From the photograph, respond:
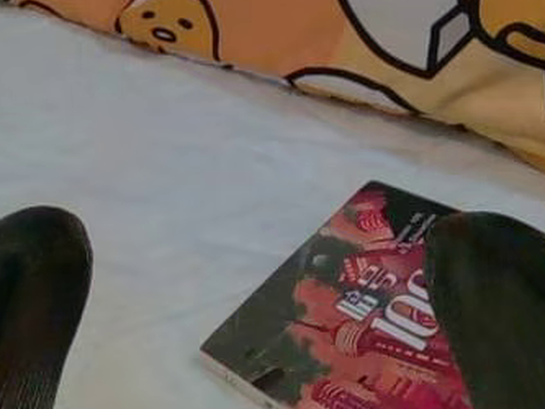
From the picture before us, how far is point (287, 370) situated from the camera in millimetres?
282

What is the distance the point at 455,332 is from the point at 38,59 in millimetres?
491

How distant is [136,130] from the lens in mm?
438

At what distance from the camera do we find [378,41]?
0.417 meters

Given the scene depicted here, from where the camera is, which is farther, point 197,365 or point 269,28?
point 269,28

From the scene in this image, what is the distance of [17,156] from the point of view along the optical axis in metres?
0.416

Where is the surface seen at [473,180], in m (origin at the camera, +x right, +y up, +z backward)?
(0.114, 0.014, -0.387)

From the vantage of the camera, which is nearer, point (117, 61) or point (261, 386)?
point (261, 386)

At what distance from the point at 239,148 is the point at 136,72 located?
0.435 ft

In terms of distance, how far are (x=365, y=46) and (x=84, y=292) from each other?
1.149ft

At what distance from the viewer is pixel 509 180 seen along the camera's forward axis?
385 mm

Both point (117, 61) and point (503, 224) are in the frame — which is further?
point (117, 61)

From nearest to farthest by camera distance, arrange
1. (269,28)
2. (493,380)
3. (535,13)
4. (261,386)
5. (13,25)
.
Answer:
(493,380) → (261,386) → (535,13) → (269,28) → (13,25)

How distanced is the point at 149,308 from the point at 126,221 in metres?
0.068

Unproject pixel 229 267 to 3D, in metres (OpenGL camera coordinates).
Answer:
(-0.022, -0.032, -0.338)

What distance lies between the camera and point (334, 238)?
1.117 feet

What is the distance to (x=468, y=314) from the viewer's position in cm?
9.5

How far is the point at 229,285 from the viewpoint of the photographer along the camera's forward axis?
32.9 centimetres

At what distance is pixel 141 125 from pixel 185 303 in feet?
0.545

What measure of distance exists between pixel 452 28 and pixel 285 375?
0.755ft

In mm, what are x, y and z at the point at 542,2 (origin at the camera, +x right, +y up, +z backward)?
(147, 111, -369)

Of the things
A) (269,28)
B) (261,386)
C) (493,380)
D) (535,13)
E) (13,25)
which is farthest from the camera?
(13,25)

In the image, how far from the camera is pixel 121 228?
361mm
